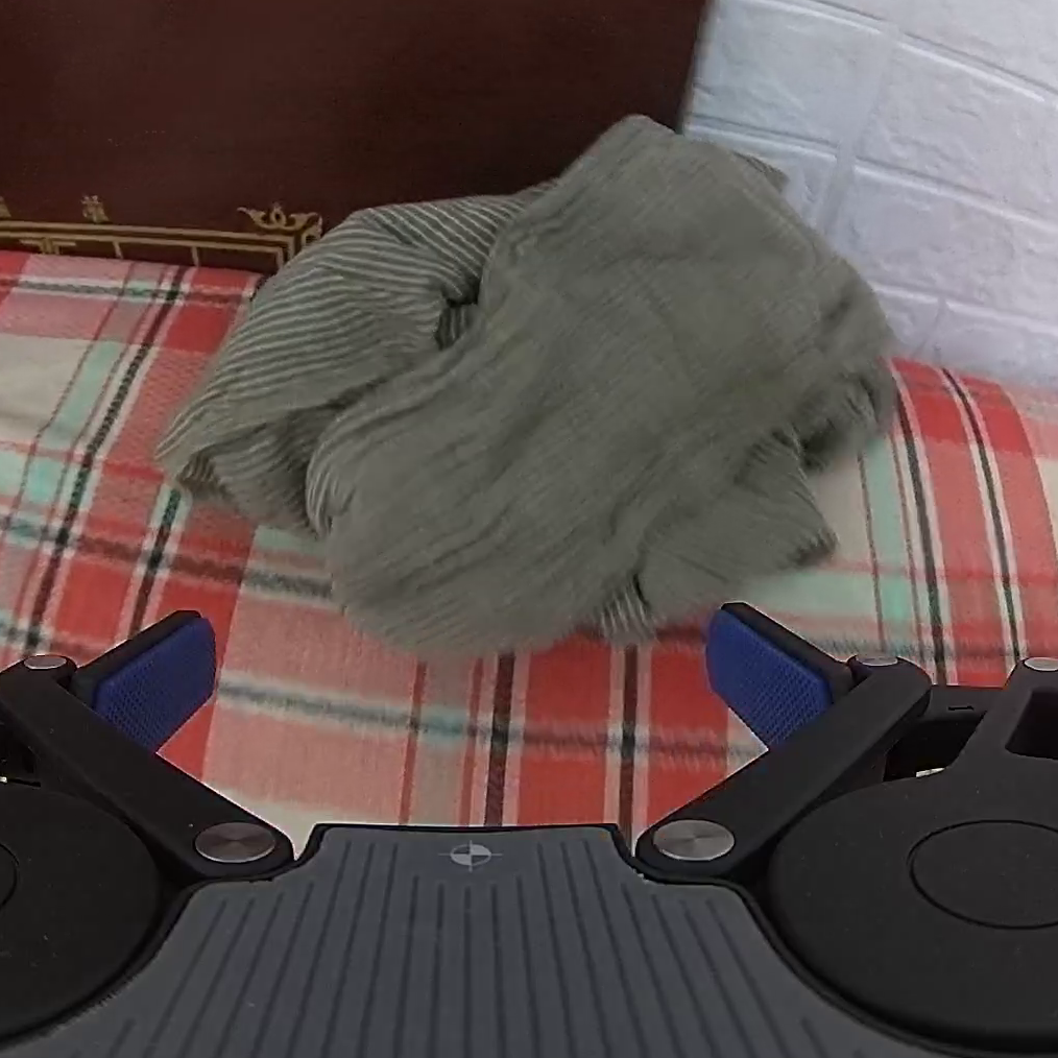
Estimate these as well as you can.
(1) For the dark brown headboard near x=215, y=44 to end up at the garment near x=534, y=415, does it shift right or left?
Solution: right
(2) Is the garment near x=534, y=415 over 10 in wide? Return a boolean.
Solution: false
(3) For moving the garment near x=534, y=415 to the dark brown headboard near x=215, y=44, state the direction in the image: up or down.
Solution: up
